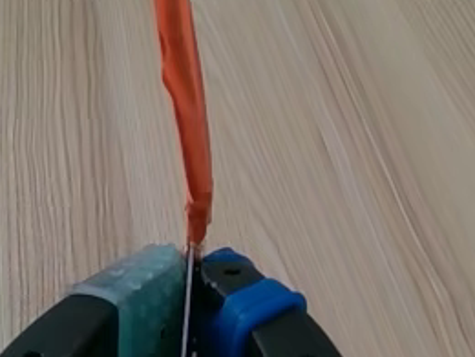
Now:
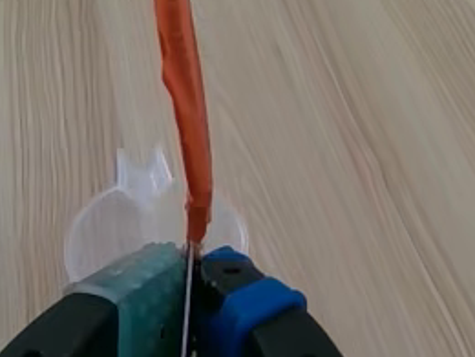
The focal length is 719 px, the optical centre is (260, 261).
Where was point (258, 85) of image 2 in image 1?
[302, 190]
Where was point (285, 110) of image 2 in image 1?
[336, 225]
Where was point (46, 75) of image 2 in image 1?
[50, 180]
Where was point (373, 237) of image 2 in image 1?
out of view
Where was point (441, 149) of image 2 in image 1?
out of view
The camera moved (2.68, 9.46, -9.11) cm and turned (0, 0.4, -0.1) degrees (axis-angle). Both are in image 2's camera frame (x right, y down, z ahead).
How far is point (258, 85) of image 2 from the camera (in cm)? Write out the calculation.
Same point in image 1: (302, 190)
Lens distortion: small
Without the rotation = (302, 190) rotated by (0, -0.4, 0.1) degrees = (297, 190)
Parallax in y = 190 − 85 = 105 px
Pixels from centre = 190 − 261 = -71 px
Depth = (focal length × move down − pixels from centre × move ahead) / parallax = (719 × 9.46 − (-71) × (-9.11)) / 105 = (6801.74 − 646.81) / 105 = 6154.93 / 105 = 58.6 cm
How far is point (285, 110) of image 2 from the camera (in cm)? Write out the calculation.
Same point in image 1: (336, 225)
Lens distortion: small
Without the rotation = (336, 225) rotated by (0, -0.4, 0.1) degrees = (331, 225)
Parallax in y = 225 − 110 = 115 px
Pixels from centre = 225 − 261 = -36 px
Depth = (focal length × move down − pixels from centre × move ahead) / parallax = (719 × 9.46 − (-36) × (-9.11)) / 115 = (6801.74 − 327.96) / 115 = 6473.78 / 115 = 56.3 cm
